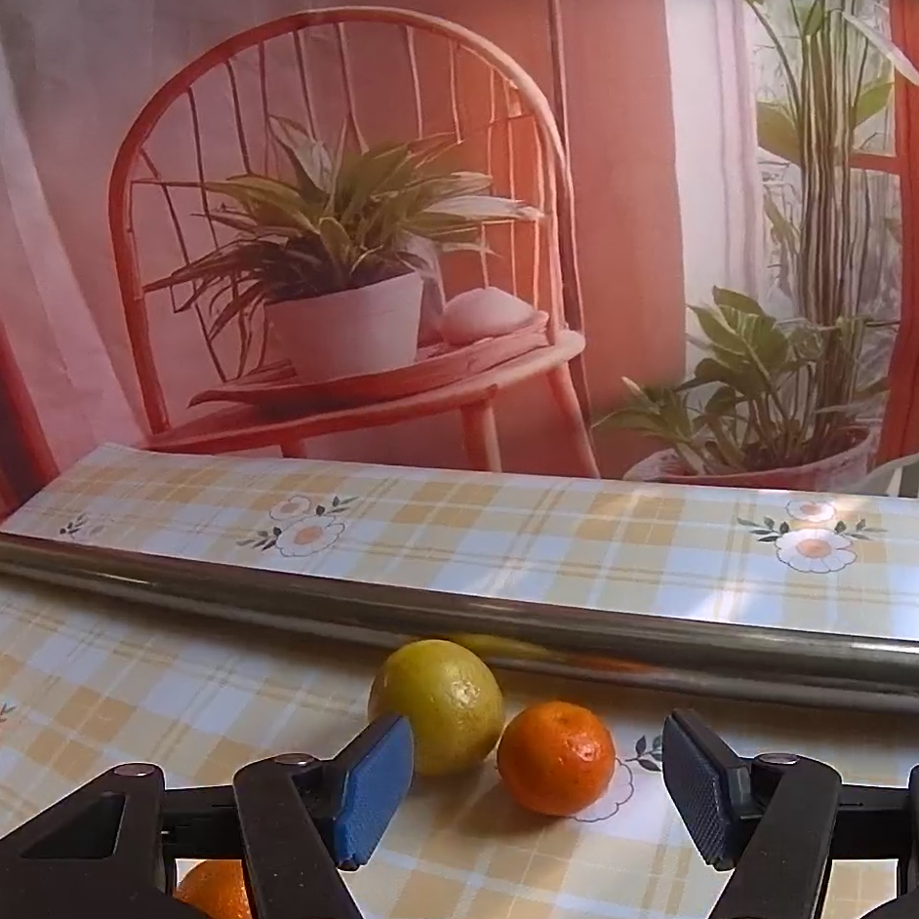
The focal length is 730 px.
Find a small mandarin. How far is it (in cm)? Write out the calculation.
Position in the image: (557, 758)
Edge pixels: (523, 709), (589, 807)
Size in the image = sqrt((589 - 523)**2 + (807 - 709)**2) = 118 px
Real size ~ 3.8 cm
Depth = focal length * real size / size in the image = 730 * 3.8 / 118 = 23.5 cm
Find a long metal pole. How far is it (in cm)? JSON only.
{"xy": [669, 644], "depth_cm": 25.5}
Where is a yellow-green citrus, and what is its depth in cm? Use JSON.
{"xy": [437, 693], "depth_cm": 23.5}
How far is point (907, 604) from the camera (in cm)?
28.9
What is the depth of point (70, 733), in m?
0.285
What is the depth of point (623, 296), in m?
0.679
